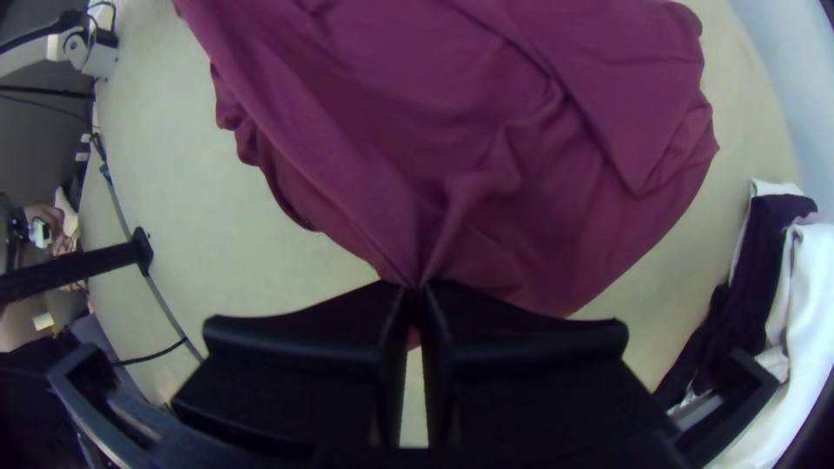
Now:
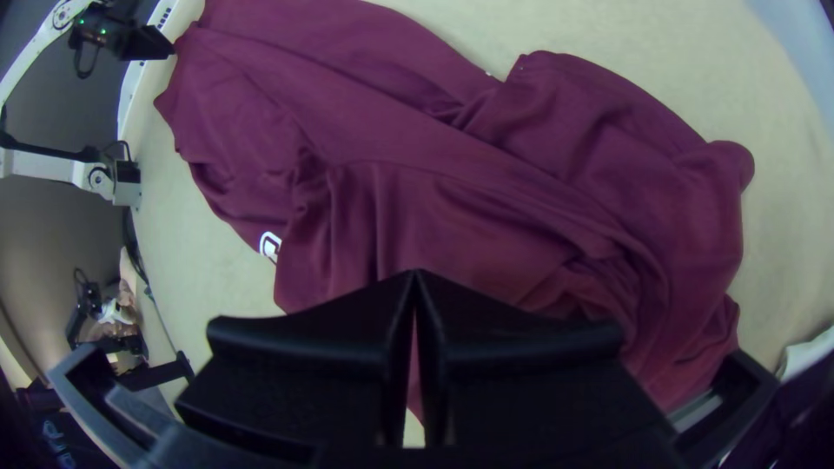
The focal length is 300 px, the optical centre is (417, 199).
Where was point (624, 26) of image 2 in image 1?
out of view
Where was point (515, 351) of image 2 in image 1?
on the gripper
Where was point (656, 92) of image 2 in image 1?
out of view
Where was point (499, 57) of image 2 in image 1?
out of view
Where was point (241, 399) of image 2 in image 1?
on the gripper
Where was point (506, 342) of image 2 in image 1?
on the gripper
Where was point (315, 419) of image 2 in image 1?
on the gripper
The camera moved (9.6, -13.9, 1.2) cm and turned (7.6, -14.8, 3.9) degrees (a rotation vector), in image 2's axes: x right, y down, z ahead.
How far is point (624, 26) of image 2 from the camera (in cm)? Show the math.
Match in image 1: out of view, so can't triangulate
Depth by eye ≈ 12.0 cm
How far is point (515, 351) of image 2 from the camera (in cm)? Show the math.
Match in image 1: it moves with the camera, so can't triangulate
Depth by eye ≈ 3.7 cm
